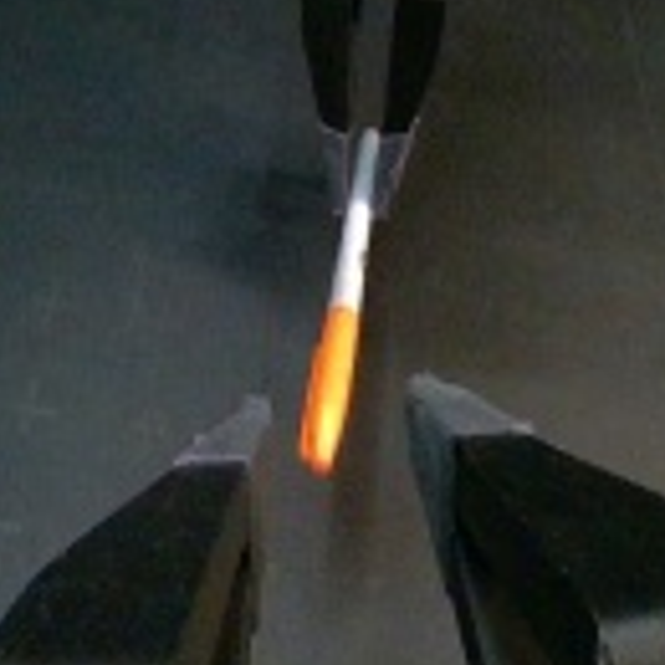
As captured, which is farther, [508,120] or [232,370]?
[508,120]

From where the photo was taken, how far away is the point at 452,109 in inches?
17.64

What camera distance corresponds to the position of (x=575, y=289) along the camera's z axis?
405mm

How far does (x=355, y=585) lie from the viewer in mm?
318

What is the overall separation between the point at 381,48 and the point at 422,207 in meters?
0.089

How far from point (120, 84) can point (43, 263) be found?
0.313ft

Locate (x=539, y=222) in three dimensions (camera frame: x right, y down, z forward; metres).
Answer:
(0.109, -0.044, 0.421)

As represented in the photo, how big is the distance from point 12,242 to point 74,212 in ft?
0.098

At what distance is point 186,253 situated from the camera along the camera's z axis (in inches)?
14.75

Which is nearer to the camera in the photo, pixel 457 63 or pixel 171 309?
pixel 171 309

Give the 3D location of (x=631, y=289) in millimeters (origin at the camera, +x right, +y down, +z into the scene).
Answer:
(153, -17, 411)

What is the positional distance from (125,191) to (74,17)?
0.332 ft

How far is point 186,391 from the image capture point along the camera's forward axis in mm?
343

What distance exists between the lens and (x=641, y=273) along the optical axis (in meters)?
0.417

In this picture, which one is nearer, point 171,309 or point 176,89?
point 171,309

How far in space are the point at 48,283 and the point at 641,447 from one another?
0.899 feet

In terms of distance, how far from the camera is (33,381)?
0.333 metres

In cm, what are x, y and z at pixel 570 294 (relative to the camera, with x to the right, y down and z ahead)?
(11.9, -1.5, 40.2)

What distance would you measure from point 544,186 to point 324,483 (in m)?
0.187

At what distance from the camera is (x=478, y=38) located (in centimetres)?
48.0

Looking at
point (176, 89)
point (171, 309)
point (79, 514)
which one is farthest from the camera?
point (176, 89)

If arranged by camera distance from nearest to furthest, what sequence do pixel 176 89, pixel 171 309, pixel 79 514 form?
1. pixel 79 514
2. pixel 171 309
3. pixel 176 89

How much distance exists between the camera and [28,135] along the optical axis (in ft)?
1.283
